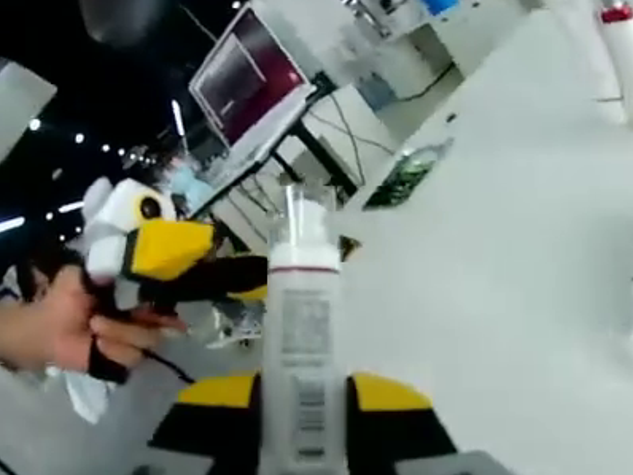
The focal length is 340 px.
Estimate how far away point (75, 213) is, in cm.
473.0
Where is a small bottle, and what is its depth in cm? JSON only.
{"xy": [302, 459], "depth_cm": 8.7}
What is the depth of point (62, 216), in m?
4.626
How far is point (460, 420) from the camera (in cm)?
17.8
